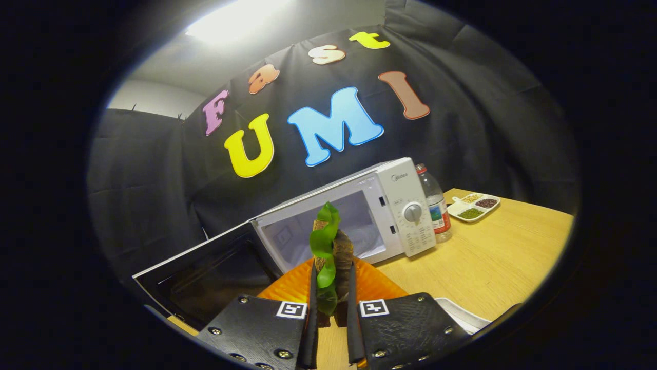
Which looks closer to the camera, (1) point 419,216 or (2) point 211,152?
(1) point 419,216

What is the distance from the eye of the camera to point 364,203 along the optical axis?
0.337 m

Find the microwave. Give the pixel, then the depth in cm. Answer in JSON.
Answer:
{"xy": [370, 216], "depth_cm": 34.0}

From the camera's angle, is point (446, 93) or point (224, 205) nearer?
point (446, 93)

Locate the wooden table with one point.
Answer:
[488, 262]

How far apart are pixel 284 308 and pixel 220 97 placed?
1.286 m

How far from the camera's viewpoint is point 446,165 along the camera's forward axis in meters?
0.591

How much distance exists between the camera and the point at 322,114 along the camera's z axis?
2.094ft

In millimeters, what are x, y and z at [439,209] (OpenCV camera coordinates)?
(230, 44, 312)

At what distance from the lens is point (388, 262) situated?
0.344 m

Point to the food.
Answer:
(331, 252)

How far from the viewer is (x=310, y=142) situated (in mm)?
659

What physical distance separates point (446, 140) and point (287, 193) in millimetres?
745

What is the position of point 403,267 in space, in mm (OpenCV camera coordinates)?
(149, 186, 302)

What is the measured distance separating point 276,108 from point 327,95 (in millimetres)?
251

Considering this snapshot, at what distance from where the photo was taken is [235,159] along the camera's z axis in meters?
0.737

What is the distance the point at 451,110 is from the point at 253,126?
3.135ft

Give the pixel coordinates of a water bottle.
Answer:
[436,205]

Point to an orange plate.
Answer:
[377,285]

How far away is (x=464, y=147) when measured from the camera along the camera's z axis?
556 mm

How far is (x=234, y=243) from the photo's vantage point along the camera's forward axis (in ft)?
0.815

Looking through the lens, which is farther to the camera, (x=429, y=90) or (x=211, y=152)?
(x=211, y=152)
